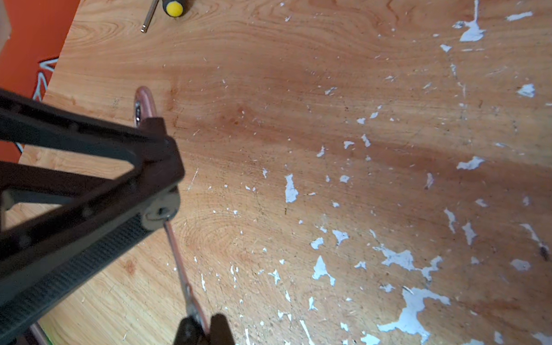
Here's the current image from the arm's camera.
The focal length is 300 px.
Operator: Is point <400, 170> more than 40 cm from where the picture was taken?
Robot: No
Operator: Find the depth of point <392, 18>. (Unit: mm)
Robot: The depth is 235 mm.
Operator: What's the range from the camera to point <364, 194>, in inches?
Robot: Estimated at 8.5 in.
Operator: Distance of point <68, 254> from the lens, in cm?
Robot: Looks like 6.7 cm.
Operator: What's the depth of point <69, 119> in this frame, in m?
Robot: Looks like 0.077 m.
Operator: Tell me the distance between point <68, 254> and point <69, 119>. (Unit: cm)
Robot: roughly 3.6 cm
